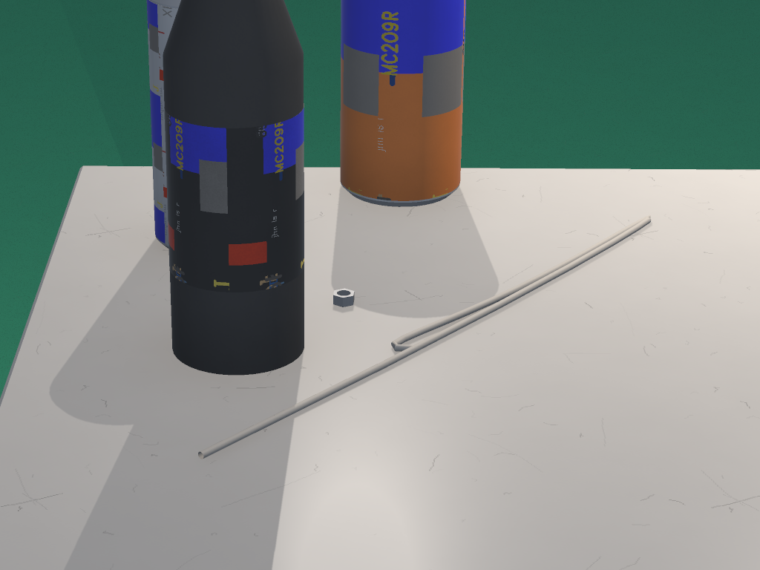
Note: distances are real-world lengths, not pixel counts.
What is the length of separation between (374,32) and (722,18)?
11.092 ft

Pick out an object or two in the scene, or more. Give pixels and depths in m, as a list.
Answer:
- nut [344, 297]: 0.925 m

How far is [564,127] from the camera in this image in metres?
3.595

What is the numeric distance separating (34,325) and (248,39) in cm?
18.9

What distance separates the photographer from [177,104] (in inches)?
32.25

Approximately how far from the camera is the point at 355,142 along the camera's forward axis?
1.040 meters

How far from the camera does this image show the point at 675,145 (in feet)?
11.528

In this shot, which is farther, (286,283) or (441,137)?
(441,137)

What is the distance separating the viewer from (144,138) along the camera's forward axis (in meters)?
3.508

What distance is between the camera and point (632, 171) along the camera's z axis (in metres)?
1.103

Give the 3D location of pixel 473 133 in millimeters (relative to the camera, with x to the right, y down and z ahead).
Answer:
(170, -276, 3554)

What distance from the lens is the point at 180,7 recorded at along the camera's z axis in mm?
817

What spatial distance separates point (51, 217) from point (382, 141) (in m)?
2.189

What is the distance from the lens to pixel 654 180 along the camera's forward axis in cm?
108.9

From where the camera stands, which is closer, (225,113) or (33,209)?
(225,113)

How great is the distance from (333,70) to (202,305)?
3.077 metres

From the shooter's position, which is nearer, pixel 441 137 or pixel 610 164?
pixel 441 137

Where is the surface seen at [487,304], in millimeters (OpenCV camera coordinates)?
(51, 9, 928)
